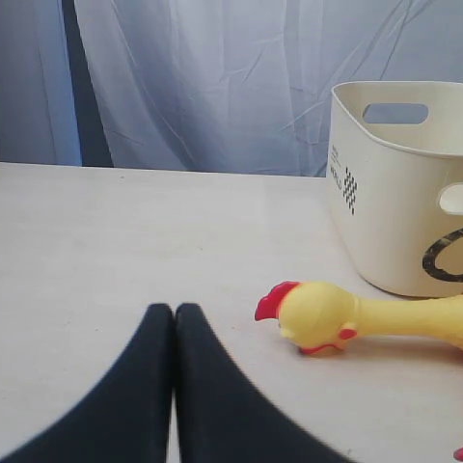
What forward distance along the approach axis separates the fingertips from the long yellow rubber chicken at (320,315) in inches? approximately 7.9 in
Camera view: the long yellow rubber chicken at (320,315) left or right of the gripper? right
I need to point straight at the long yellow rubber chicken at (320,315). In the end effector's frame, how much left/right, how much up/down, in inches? 4.3 in right, 4.9 in down
